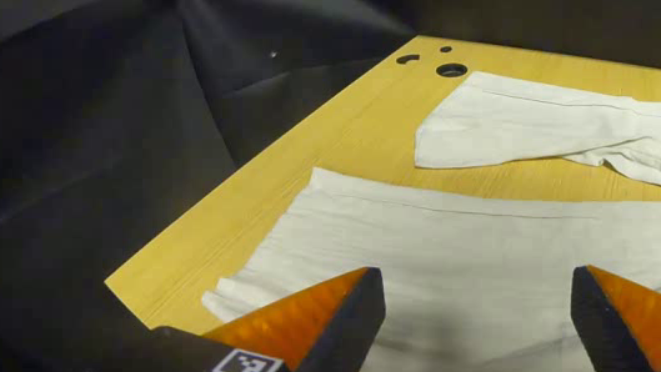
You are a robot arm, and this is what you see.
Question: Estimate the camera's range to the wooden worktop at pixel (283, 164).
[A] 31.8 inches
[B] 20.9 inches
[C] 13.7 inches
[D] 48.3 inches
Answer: B

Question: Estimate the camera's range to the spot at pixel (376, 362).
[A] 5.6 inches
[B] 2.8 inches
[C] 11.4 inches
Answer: C

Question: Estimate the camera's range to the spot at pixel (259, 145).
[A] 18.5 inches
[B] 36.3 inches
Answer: B

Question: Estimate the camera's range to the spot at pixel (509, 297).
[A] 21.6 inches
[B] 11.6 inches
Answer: B

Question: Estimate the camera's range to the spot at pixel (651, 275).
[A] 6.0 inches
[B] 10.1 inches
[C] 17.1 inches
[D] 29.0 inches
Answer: B

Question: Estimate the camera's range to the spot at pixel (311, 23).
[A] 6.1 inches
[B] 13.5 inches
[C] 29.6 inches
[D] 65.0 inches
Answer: C

